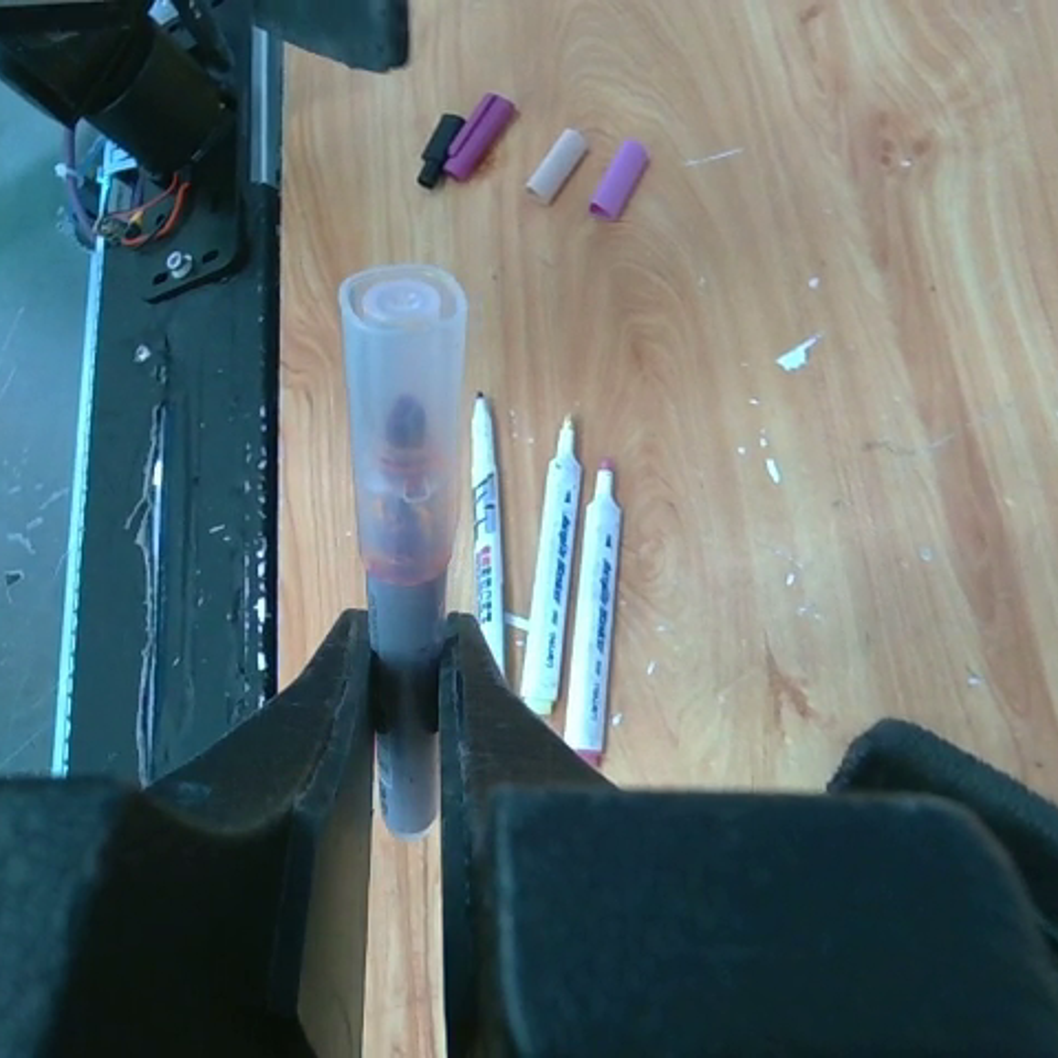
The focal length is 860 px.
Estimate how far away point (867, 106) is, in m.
0.31
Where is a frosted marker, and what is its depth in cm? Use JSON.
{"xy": [560, 483], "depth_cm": 31.9}
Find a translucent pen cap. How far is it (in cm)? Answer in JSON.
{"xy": [404, 309], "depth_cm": 8.3}
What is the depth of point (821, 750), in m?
0.26
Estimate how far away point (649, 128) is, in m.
0.35
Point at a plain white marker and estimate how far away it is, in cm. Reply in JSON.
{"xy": [483, 435], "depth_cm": 34.3}
